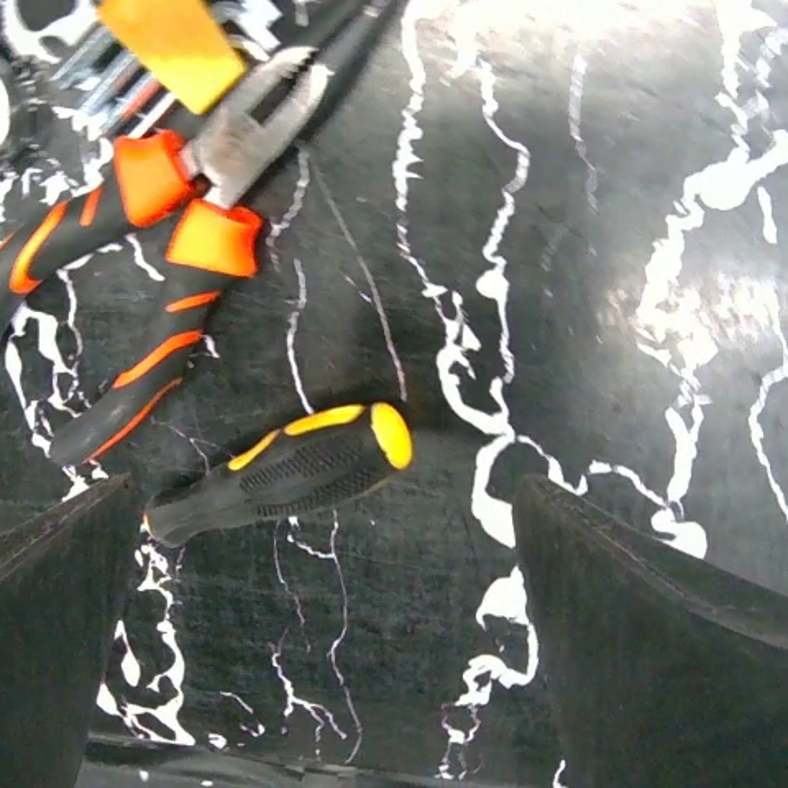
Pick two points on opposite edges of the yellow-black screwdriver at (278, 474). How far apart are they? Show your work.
Physical size ≈ 2.3 cm
Edge pixels: (266, 435), (291, 515)
Size in pixels = √((291 − 266)² + (515 − 435)²) = 84 px
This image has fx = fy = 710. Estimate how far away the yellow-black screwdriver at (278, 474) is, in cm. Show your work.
Distance = focal length × physical size / size in pixels = 710 × 2.3 / 84 = 19.4 cm
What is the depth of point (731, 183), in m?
0.162
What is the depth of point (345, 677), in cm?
24.2
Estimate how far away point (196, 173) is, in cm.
17.3
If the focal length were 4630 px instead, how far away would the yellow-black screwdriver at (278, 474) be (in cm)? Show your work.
Distance = focal length × physical size / size in pixels = 4630 × 2.3 / 84 = 126.8 cm
